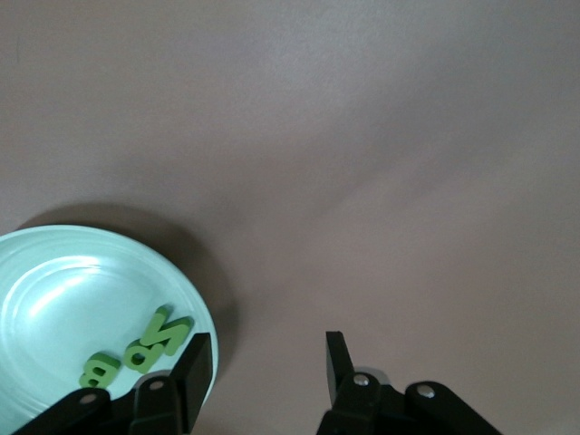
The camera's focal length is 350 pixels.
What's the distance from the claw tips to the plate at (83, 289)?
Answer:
Measured from the fingertips, the plate at (83, 289) is 18.0 cm away.
